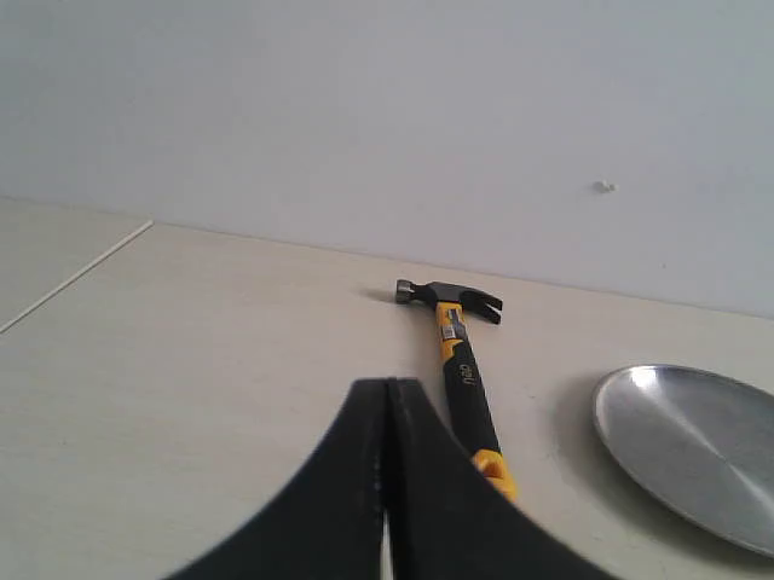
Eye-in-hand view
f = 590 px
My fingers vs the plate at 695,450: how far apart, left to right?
right 9.1 inches
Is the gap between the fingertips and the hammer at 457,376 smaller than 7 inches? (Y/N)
N
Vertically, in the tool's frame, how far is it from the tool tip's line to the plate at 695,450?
down 8.6 inches
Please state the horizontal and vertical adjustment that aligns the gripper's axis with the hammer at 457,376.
right 2.2 inches, then down 6.8 inches
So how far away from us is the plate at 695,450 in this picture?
approx. 17.8 inches
